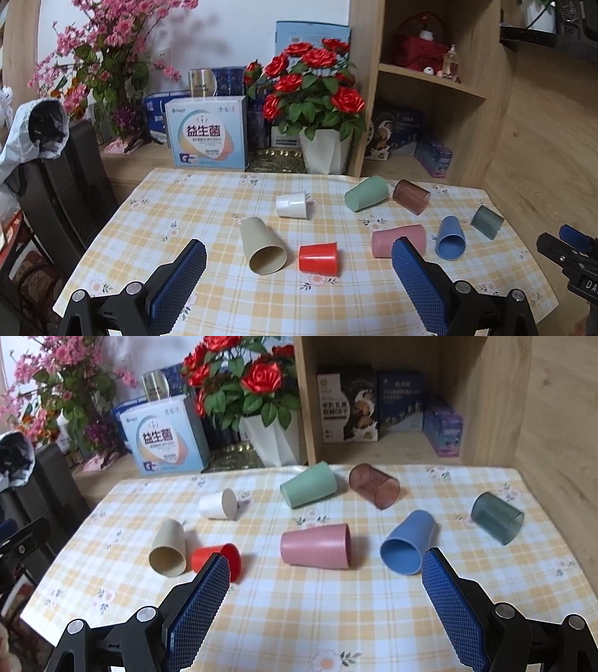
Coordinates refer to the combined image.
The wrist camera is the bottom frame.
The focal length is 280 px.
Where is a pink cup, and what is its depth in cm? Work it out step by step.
Location: (316, 547)
Opposite edges: (315, 526), (315, 567)
Size in pixels = 567 - 526 = 41 px
Actual size ≈ 6.5 cm
Distance from the camera = focal length · actual size / size in pixels = 280 · 6.5 / 41 = 44.4 cm
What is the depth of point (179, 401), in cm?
69.8
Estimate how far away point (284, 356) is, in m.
0.624
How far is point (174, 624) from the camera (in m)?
0.070
